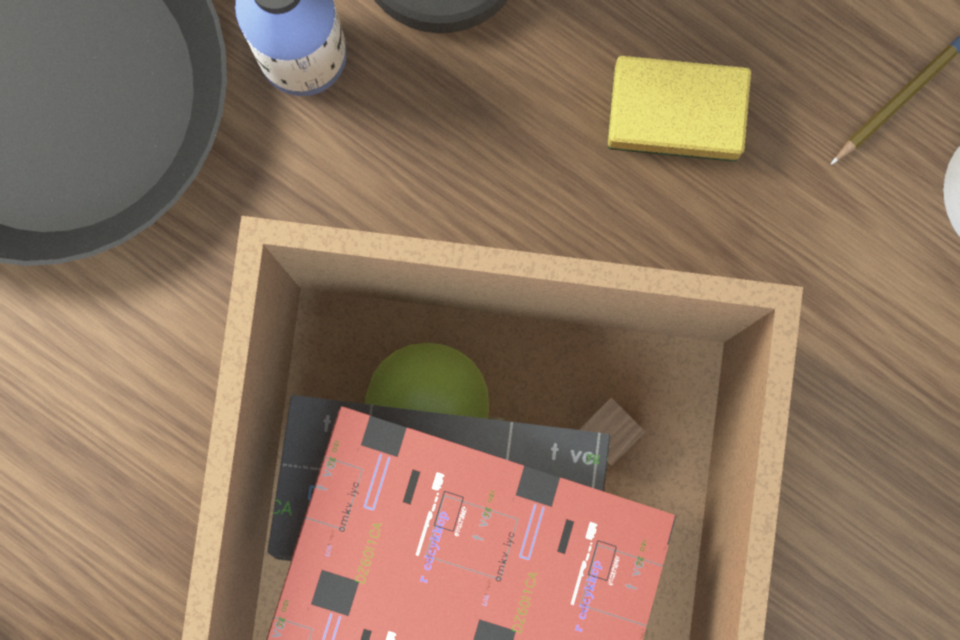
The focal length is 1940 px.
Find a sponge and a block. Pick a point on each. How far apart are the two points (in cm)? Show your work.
Sponge: pixel (679, 108), depth ≈ 122.5 cm
Block: pixel (617, 427), depth ≈ 120.5 cm
Difference across the image ≈ 20.5 cm
Depth difference = 122.5 - 120.5 = 2.0 cm
Straight-line distance = √(difference across the image² + depth difference²) = √(20.5² + 2.0²) = 20.6 cm
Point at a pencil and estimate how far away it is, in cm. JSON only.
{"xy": [900, 98], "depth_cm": 125.0}
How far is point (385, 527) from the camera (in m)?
1.064
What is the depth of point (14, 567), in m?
1.229
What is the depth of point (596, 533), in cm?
108.6
